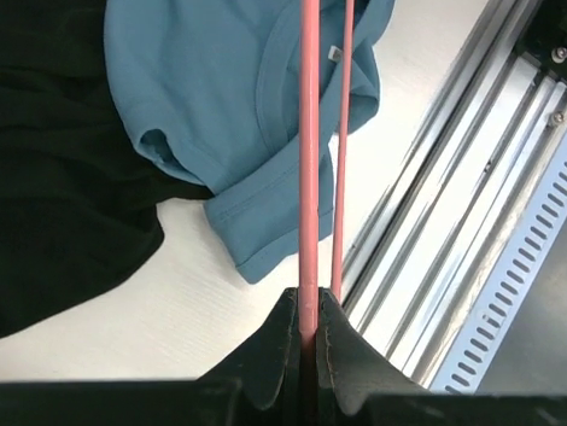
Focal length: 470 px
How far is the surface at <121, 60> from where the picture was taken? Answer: 12.1in.
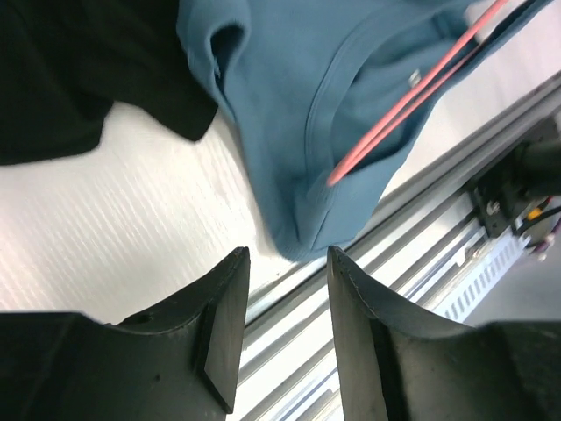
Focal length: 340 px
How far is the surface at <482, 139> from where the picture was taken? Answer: 14.8in.
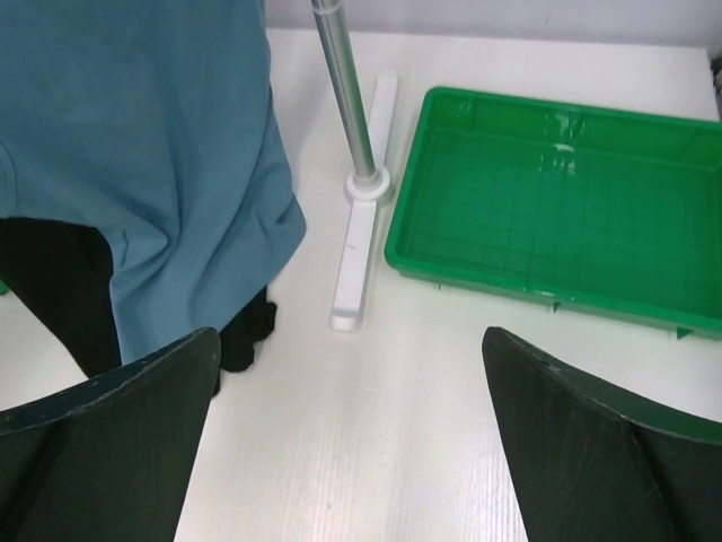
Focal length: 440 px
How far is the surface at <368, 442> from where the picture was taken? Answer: 17.5in.
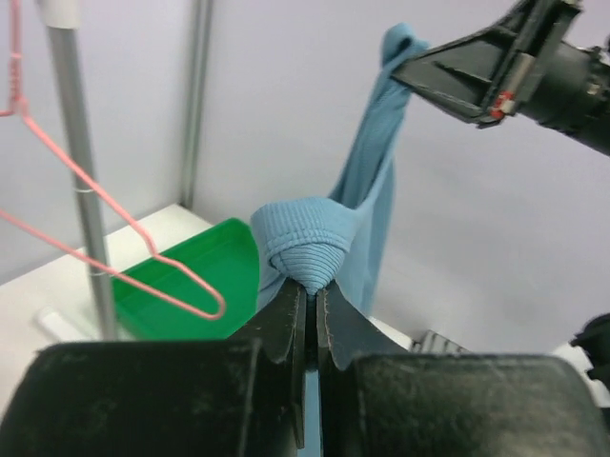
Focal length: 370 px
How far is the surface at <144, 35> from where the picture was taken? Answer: 28.0in.
